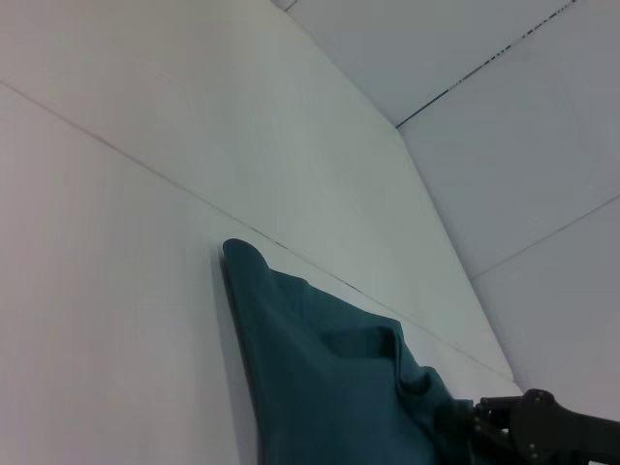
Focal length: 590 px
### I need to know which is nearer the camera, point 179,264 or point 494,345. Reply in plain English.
Closer: point 179,264

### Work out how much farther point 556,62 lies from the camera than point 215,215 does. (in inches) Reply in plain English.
Something like 23.2 in.

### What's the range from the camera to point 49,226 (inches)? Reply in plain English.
That's 11.7 in.

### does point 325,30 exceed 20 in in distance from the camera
Yep

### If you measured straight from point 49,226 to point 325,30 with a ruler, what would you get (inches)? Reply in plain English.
My estimate is 30.7 in.

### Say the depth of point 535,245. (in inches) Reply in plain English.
37.2 in, roughly.

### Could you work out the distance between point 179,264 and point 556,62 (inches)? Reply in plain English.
The distance is about 35.1 in.

